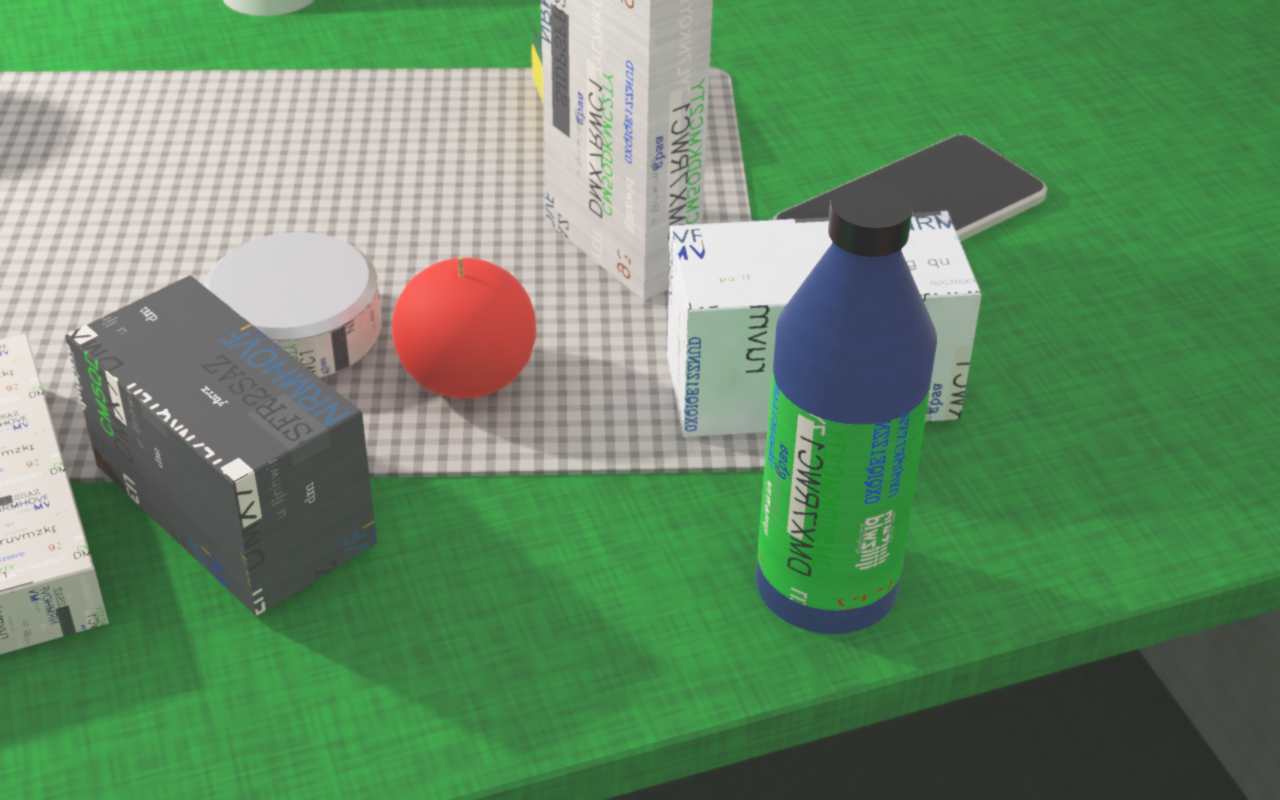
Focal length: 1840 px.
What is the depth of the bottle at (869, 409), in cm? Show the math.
Physical span ≈ 6.0 cm
Edge pixels: (770, 400), (925, 414)
Span in pixels = √((925 − 770)² + (414 − 400)²) = 156 px
Distance = focal length × physical span ÷ span in pixels = 1840 × 6.0 ÷ 156 = 70.8 cm
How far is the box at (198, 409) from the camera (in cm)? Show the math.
Physical span ≈ 15.1 cm
Edge pixels: (101, 318), (354, 556)
Span in pixels = √((354 − 101)² + (556 − 318)²) = 347 px
Distance = focal length × physical span ÷ span in pixels = 1840 × 15.1 ÷ 347 = 80.1 cm
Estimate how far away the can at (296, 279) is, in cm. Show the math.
Physical span ≈ 8.4 cm
Edge pixels: (249, 242), (375, 342)
Span in pixels = √((375 − 249)² + (342 − 242)²) = 161 px
Distance = focal length × physical span ÷ span in pixels = 1840 × 8.4 ÷ 161 = 96.0 cm
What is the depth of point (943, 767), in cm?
149.0
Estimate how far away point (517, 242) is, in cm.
98.2
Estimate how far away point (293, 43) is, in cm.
113.9
